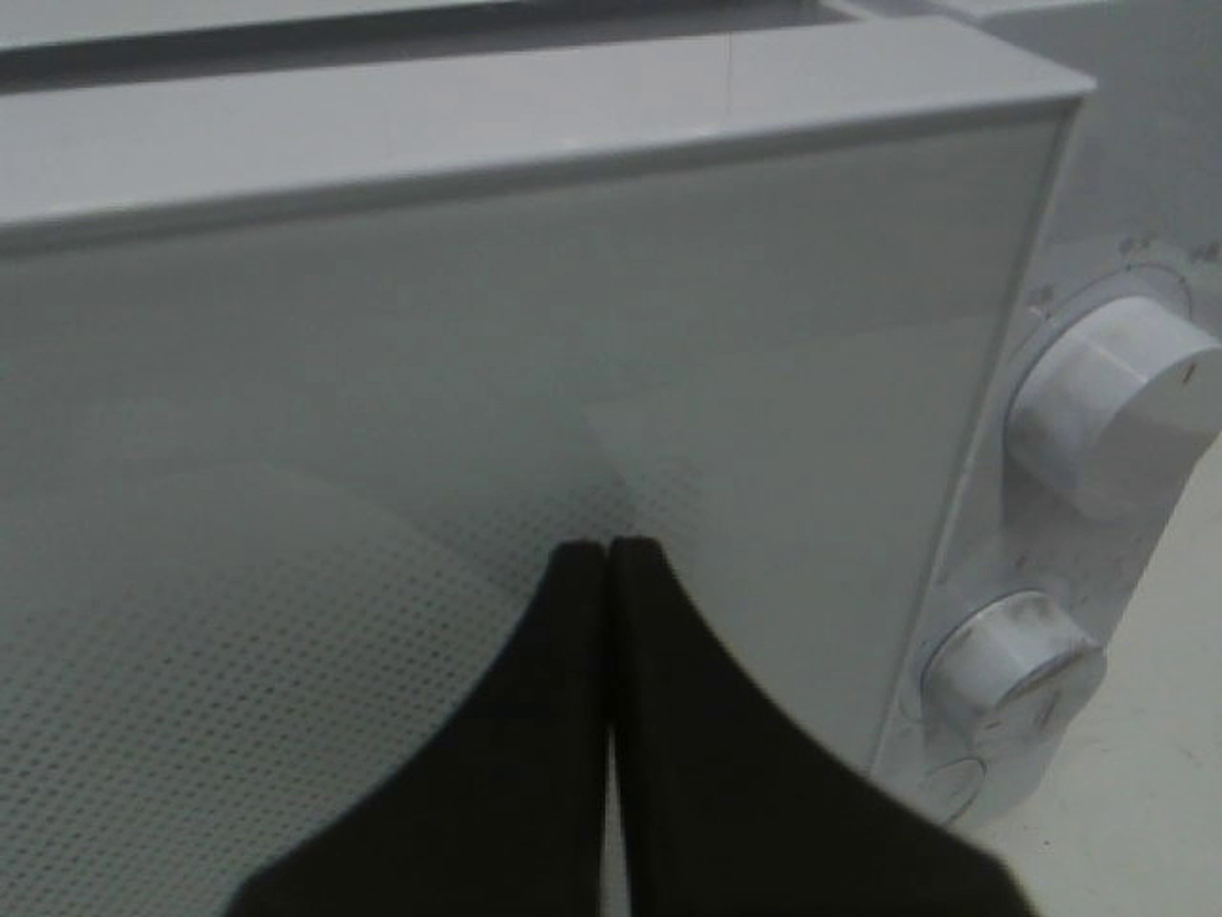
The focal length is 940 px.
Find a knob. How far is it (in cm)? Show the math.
Position in the image: (1114, 419)
Edges: (1061, 496), (1180, 318)
Size in pixels = √((1180 − 1061)² + (496 − 318)²) = 214 px
Actual size ≈ 4.2 cm
Distance from the camera = focal length × actual size / size in pixels = 940 × 4.2 / 214 = 18.4 cm
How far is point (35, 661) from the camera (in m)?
0.106
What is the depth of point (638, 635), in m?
0.094
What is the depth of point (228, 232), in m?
0.092
